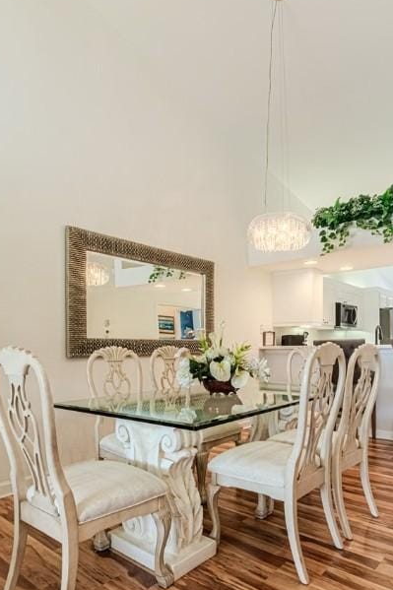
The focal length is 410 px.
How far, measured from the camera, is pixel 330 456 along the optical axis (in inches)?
79.4

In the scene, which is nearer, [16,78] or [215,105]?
[16,78]

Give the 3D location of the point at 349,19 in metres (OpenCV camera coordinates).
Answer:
(1.26, -2.26, 3.40)

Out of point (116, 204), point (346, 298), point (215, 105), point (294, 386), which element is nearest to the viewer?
point (294, 386)

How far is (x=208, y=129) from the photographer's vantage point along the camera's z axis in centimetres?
502

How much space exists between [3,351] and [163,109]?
145 inches

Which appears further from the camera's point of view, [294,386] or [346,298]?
[346,298]

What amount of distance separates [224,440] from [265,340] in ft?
10.1

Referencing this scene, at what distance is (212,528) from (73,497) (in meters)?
1.02

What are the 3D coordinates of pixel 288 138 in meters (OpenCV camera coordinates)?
(1.11, -1.88, 4.95)

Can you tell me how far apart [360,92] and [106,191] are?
2.66m

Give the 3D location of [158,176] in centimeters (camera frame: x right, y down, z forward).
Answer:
(-40, -123, 435)

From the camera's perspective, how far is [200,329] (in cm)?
468

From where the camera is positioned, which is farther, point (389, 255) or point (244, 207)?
point (244, 207)

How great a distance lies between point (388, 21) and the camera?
10.9ft

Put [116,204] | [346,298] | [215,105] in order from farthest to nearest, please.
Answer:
[346,298]
[215,105]
[116,204]

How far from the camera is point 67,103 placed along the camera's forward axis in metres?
3.56

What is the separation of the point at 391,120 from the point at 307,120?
867mm

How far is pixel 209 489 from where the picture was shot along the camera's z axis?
2.01 metres

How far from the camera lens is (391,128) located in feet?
14.3

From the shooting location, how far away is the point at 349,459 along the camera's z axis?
2.20 m

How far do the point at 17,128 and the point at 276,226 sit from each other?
86.5 inches

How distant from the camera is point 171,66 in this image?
4313 mm
